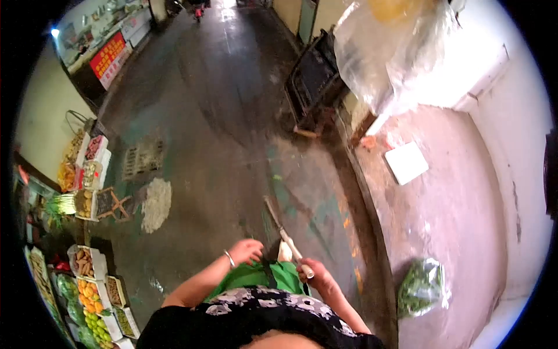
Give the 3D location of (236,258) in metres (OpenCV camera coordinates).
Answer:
(-0.144, 0.240, 0.463)

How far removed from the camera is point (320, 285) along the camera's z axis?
42.4cm

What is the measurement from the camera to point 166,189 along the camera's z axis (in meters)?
1.290

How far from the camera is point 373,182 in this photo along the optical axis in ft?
4.298

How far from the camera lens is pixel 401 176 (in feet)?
4.345

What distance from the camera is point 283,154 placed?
4.832 ft

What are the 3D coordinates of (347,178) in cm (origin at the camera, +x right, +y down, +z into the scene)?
(50.8, 3.2, 142.3)

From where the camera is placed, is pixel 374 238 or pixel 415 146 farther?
pixel 415 146

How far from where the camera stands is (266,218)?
131.1cm

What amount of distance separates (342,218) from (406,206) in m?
0.596

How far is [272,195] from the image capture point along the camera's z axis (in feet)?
4.449

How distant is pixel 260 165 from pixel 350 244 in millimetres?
945

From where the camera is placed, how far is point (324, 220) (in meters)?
1.305

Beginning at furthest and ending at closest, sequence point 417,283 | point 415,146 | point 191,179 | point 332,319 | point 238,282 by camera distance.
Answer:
1. point 415,146
2. point 191,179
3. point 417,283
4. point 238,282
5. point 332,319

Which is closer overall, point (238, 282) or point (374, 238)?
point (238, 282)

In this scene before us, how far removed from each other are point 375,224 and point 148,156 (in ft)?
7.016

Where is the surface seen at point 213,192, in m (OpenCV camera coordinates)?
(-0.578, 0.142, 1.341)

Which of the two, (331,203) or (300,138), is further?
(300,138)

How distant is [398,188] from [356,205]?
411 millimetres

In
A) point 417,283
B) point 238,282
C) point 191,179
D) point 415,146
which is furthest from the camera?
point 415,146

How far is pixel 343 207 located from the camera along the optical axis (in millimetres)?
1366

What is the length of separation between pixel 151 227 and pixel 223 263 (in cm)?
125.2

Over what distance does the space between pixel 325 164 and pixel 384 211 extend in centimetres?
63.9
